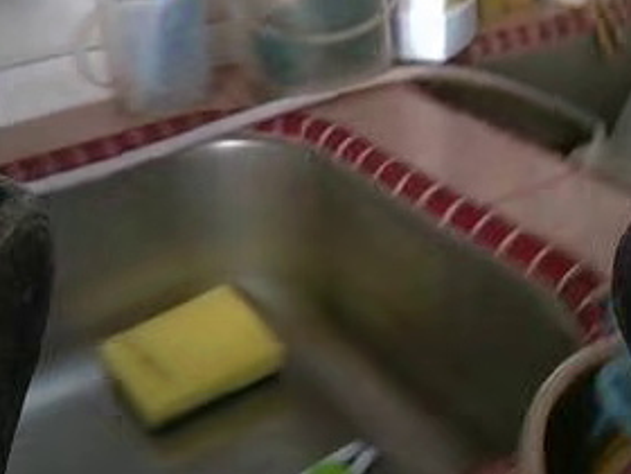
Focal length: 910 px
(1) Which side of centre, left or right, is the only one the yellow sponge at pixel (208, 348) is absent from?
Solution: right
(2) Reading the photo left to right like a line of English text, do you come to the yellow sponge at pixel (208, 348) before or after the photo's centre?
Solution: before
